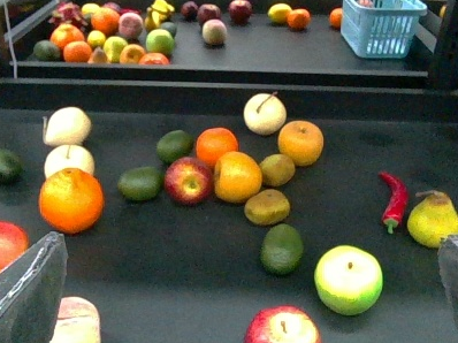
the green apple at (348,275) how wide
3.3 in
